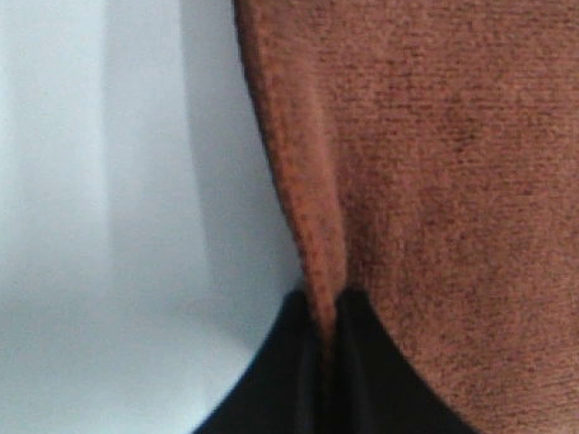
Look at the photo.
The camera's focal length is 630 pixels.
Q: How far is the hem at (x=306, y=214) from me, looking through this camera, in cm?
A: 10.9 centimeters
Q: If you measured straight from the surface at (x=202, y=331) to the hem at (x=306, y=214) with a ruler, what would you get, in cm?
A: 3.1 centimeters
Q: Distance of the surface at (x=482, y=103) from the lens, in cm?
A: 12.3 centimeters
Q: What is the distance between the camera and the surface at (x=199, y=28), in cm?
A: 10.5 centimeters
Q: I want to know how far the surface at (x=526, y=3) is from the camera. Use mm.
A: 122 millimeters
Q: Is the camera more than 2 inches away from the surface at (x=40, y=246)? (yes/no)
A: yes
